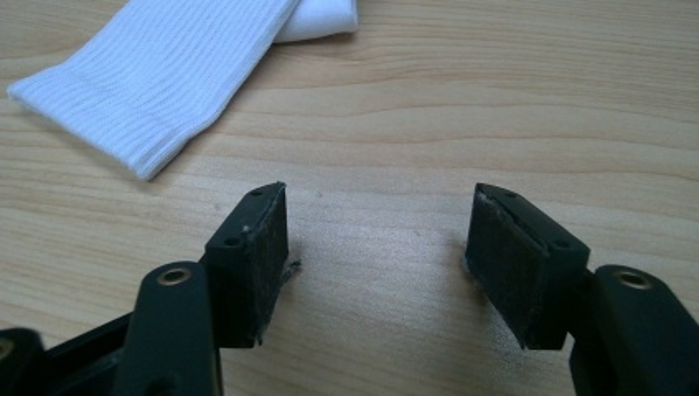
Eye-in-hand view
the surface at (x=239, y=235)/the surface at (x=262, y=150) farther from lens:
The surface at (x=262, y=150).
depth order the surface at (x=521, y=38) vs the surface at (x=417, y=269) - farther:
The surface at (x=521, y=38).
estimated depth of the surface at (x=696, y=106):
5.3 inches.
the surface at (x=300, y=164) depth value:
4.8 inches.
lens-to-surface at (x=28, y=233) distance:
4.4 inches.
